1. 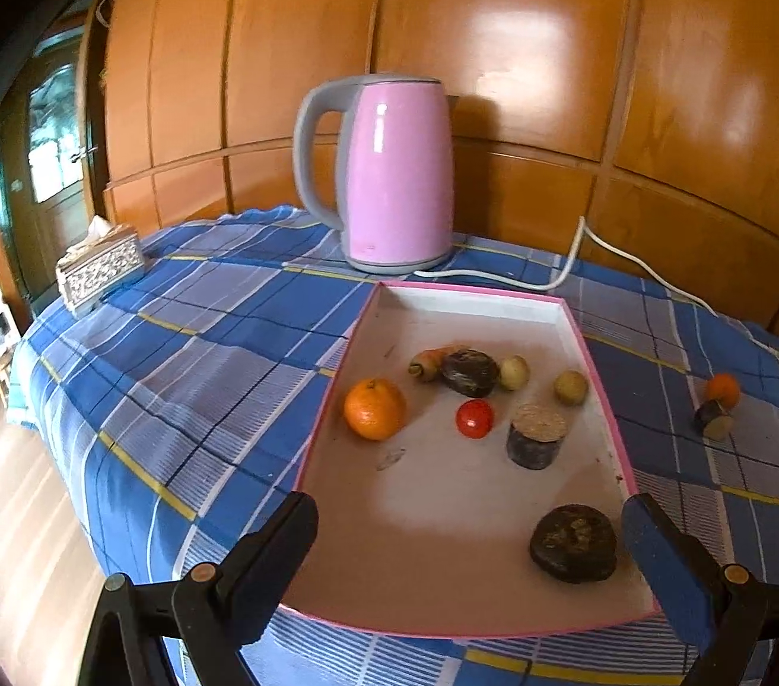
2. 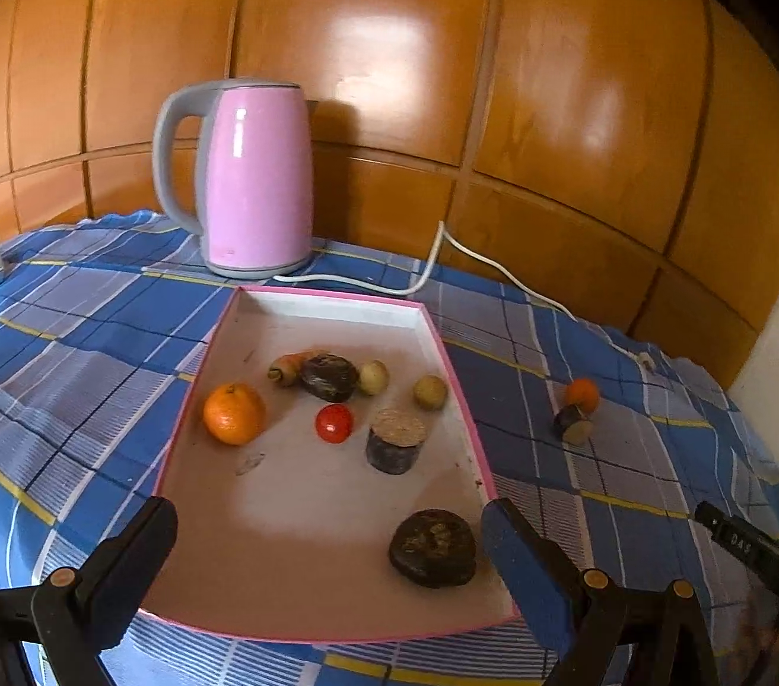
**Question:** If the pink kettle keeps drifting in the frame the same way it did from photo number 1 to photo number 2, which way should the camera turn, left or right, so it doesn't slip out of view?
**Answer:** left

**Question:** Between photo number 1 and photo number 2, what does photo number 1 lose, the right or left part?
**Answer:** right

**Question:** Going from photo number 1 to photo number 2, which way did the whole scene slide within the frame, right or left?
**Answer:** left

